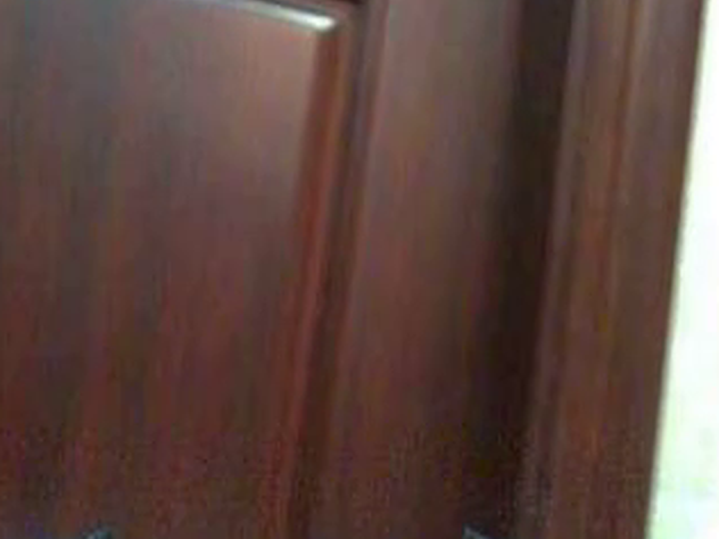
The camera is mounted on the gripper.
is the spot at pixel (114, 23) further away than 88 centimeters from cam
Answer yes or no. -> no
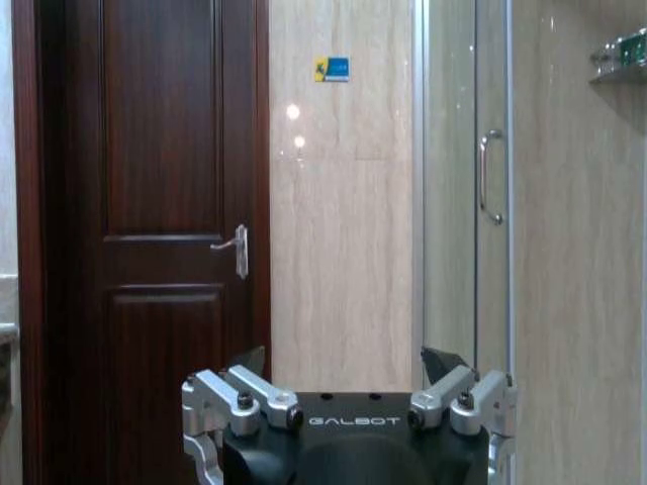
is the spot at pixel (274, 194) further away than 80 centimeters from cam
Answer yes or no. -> yes
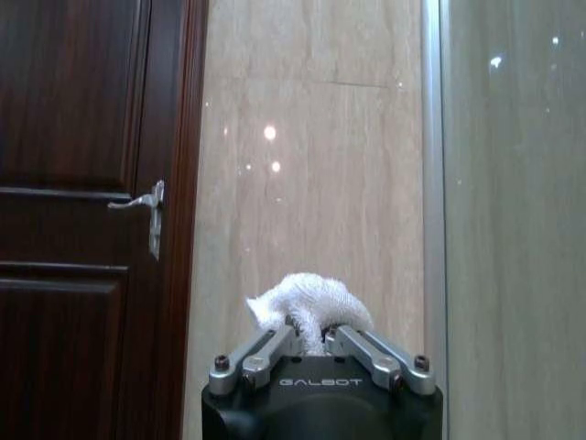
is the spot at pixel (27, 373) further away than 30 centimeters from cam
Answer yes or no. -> yes
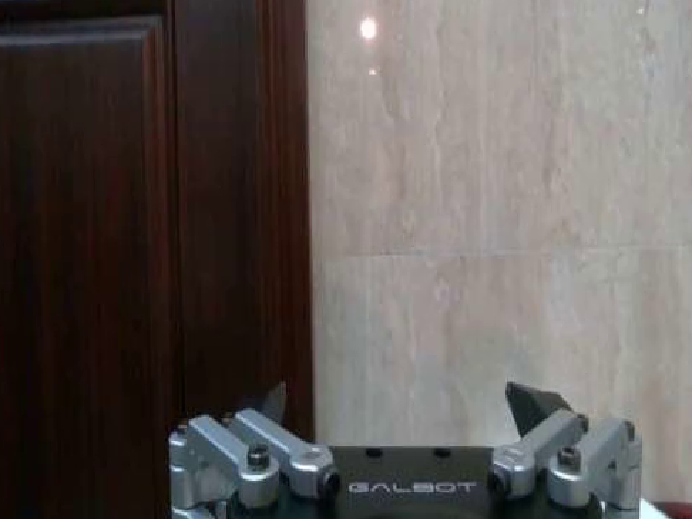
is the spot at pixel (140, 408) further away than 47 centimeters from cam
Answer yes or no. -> yes
